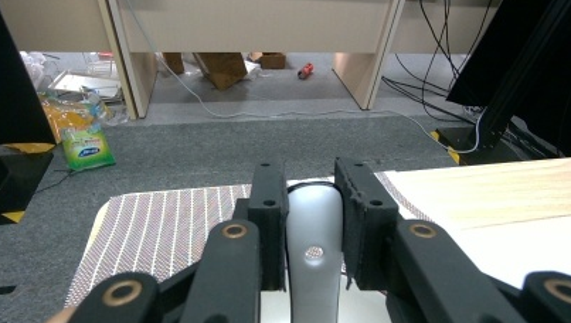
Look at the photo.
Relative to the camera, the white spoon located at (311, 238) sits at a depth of 0.079 meters.
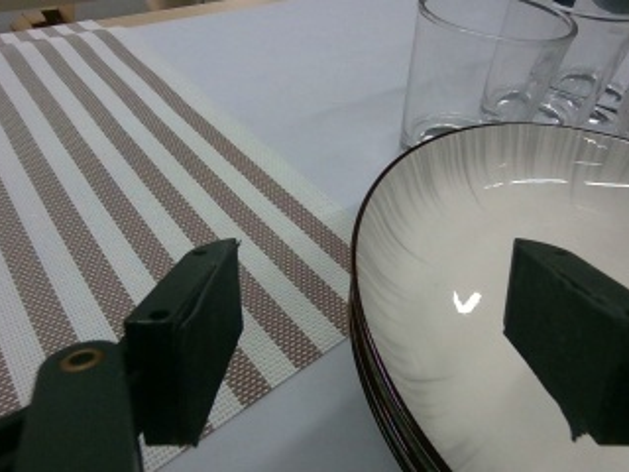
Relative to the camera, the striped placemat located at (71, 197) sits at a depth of 0.219 meters.
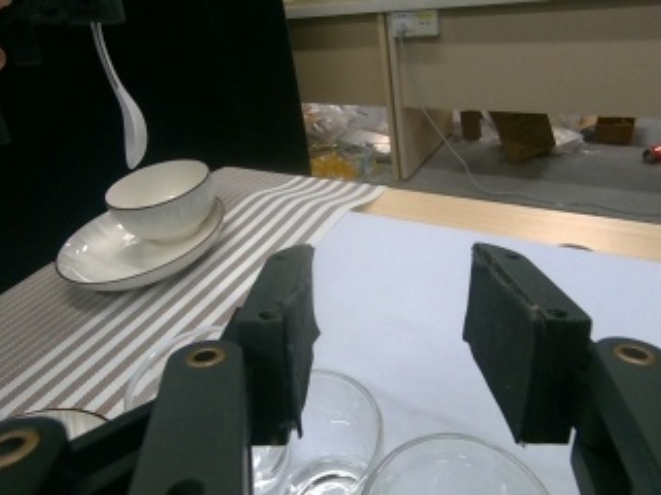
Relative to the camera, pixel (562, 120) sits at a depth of 2.060 meters.
